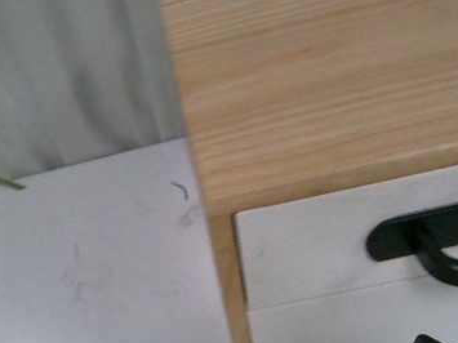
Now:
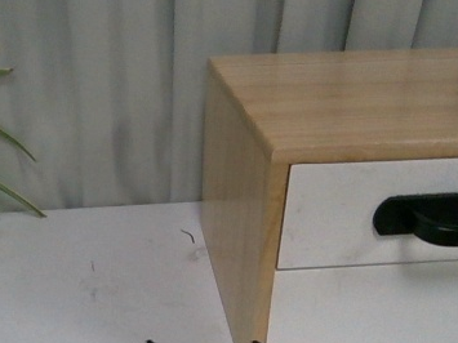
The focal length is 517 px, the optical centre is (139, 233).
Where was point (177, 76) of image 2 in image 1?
[130, 2]
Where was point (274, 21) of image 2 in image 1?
out of view
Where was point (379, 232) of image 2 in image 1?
[377, 258]
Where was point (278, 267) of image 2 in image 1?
[249, 309]
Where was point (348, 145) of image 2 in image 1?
[312, 175]
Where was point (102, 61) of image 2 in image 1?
[33, 4]
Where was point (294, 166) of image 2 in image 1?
[240, 214]
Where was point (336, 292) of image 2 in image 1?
[331, 319]
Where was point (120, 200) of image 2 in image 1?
[103, 152]
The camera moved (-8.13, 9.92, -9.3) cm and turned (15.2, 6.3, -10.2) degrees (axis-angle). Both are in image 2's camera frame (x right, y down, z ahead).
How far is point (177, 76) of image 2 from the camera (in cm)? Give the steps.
Same point in image 1: (130, 2)
Lens distortion: small
Without the rotation = (130, 2) rotated by (-15.2, -6.3, 10.2) degrees = (102, 148)
Shift in x = 102 - 177 = -75 px
Pixels from centre = 102 - 139 = -37 px
Depth = (focal length × move right - pixels from centre × move ahead) / shift = (517 × (-8.13) - (-37) × (-9.3)) / (-75) = (-4203.21 - 344.1) / (-75) = -4547.31 / (-75) = 60.6 cm
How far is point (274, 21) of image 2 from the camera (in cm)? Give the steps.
Same point in image 1: out of view, so can't triangulate
Estimated depth ≈ 58.7 cm
